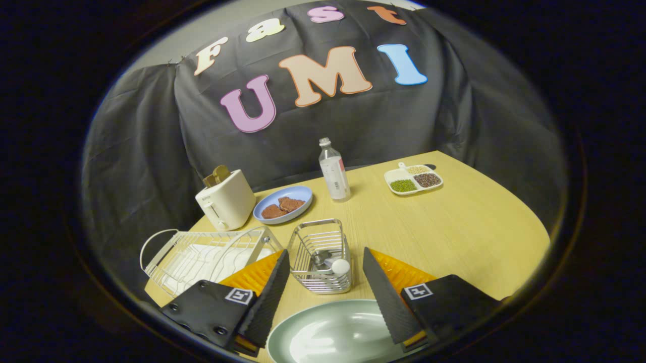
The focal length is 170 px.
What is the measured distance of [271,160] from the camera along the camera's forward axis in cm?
83.1

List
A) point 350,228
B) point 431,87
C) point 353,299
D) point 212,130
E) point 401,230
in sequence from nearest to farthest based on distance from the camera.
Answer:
point 353,299
point 401,230
point 350,228
point 431,87
point 212,130

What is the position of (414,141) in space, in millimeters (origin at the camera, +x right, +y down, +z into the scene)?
(418, -254, 677)

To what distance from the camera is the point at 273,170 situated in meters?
0.863

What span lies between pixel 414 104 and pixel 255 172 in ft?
3.055

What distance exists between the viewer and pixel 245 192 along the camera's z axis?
0.582m

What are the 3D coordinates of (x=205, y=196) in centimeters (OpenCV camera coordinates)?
(-38.6, 3.0, 42.6)

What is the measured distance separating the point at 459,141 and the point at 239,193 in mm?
1054

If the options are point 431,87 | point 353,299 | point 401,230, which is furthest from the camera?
point 431,87

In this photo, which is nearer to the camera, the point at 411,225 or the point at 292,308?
the point at 292,308

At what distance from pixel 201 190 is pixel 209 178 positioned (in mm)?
648

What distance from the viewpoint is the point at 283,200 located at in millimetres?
559

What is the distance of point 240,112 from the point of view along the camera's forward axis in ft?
2.337

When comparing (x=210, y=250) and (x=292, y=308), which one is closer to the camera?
(x=292, y=308)

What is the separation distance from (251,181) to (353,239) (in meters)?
0.788

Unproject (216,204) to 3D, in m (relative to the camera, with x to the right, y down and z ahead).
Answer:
(-0.348, 0.059, 0.441)

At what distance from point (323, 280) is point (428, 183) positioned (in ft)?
1.229

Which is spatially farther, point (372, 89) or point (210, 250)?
point (372, 89)

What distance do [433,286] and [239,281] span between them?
4.77 inches

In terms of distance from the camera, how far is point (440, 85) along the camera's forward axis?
500 mm

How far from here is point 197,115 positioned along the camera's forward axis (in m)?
0.710

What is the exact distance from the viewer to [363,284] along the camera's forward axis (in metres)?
0.220

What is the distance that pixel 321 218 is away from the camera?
0.432 metres
